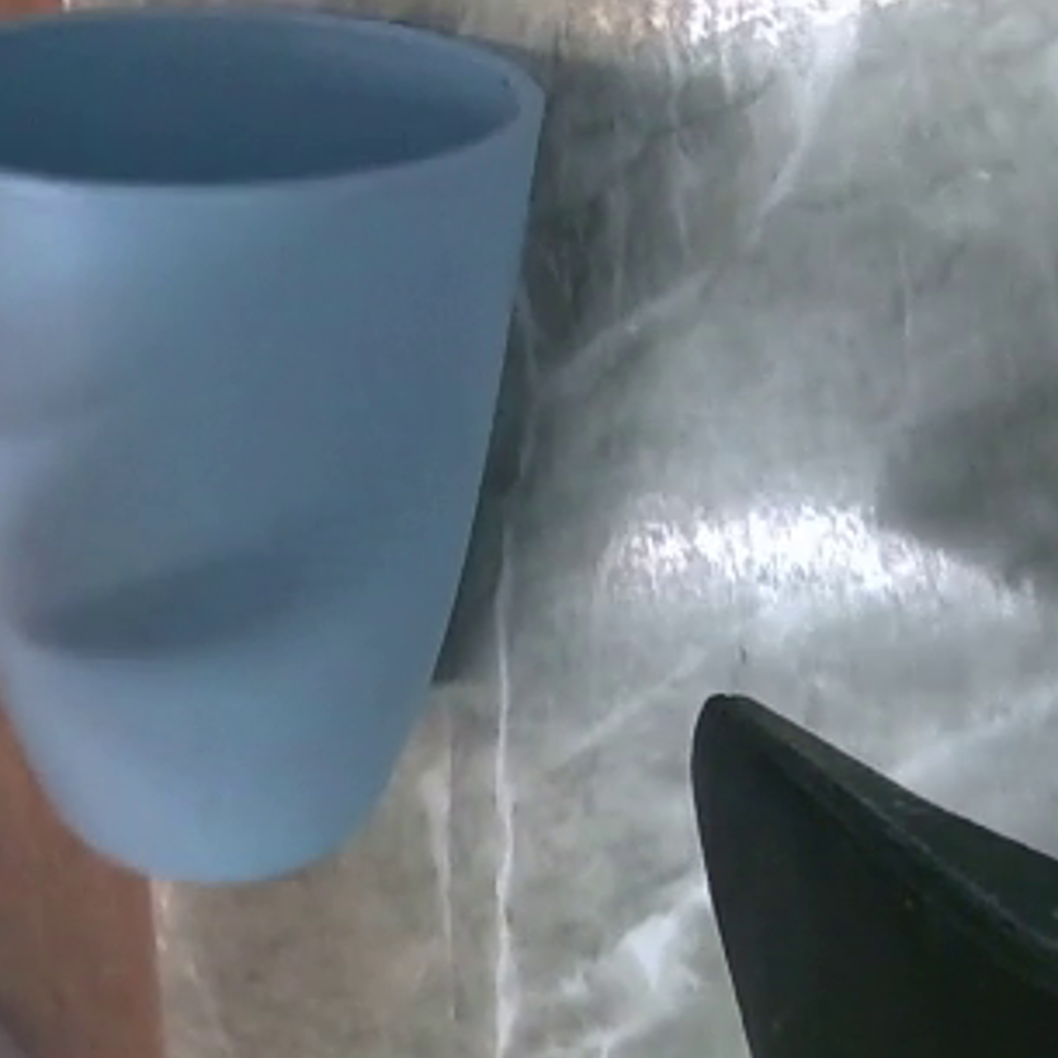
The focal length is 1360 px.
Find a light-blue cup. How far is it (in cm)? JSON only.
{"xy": [202, 251], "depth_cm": 12.6}
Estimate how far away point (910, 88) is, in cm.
15.2
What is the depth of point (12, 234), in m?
0.129
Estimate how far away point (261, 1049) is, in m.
0.287
